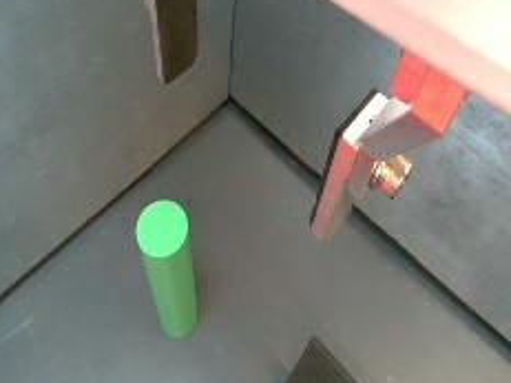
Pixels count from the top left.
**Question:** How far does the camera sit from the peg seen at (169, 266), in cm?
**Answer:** approx. 21.6 cm

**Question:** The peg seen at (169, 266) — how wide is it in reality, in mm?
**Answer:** approx. 30 mm

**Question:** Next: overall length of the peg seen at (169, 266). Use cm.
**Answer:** approx. 10.1 cm

